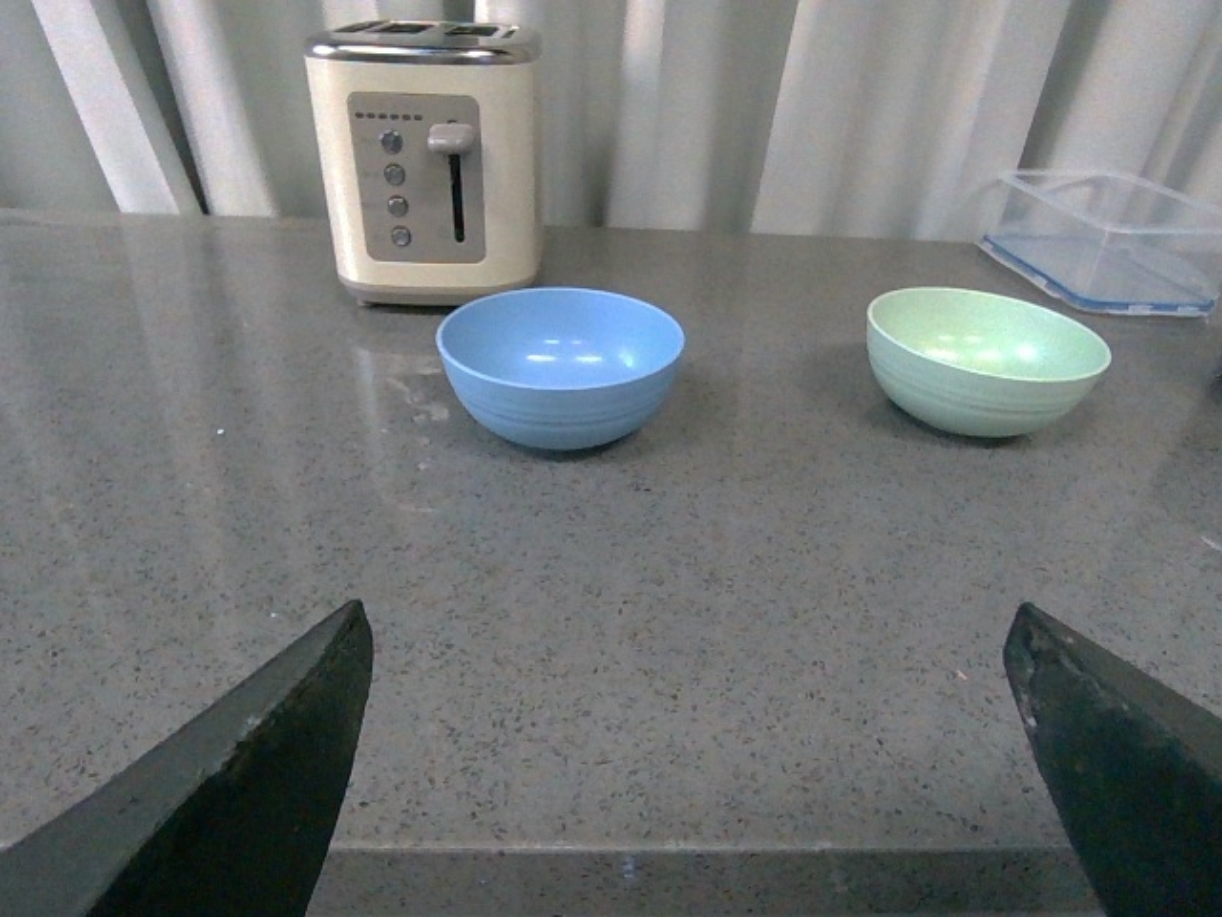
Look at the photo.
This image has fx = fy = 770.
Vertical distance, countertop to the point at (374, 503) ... 0 inches
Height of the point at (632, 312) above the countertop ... 2 inches
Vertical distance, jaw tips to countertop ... 6 inches
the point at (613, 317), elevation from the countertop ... 2 inches
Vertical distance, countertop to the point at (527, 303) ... 2 inches
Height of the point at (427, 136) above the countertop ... 5 inches
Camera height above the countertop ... 9 inches
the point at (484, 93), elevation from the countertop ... 6 inches
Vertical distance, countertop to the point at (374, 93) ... 6 inches
